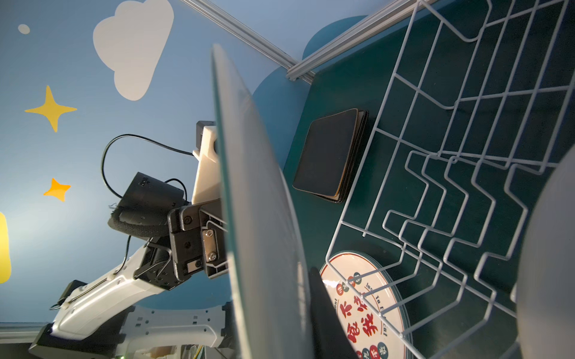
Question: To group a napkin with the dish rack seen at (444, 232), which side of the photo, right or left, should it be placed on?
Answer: Right

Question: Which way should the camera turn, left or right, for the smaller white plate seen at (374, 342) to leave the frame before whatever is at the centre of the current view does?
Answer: Left

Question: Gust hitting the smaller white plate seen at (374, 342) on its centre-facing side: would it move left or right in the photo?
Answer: Right

